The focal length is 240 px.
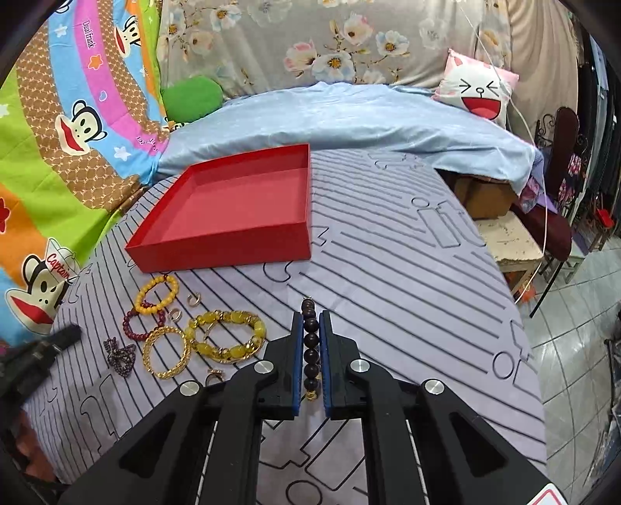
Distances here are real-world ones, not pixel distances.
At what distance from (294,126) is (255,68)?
0.816m

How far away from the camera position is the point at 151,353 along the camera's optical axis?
196mm

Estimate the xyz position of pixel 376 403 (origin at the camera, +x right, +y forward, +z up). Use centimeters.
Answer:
(1.7, 5.4, -3.8)

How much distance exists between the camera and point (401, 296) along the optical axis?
0.213 meters

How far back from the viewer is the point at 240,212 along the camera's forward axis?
343 millimetres

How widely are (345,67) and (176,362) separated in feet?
4.511

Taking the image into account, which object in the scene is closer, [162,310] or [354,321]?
[354,321]

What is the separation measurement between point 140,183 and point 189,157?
0.525 ft

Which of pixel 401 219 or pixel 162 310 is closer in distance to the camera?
pixel 162 310

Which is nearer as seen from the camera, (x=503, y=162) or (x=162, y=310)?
(x=162, y=310)

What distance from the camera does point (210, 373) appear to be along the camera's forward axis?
17.9cm

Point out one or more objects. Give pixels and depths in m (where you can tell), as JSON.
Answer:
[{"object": "red box", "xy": [233, 216], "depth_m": 0.338}, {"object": "dark bead bracelet", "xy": [311, 350]}]

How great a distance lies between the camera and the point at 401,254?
0.247 meters

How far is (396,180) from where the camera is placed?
359mm

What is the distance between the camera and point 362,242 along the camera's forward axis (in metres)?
0.269

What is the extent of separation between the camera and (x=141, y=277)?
27.5 centimetres

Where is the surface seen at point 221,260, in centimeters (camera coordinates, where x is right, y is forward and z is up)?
(-10.2, 25.9, 0.1)

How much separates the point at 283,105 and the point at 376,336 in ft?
3.046
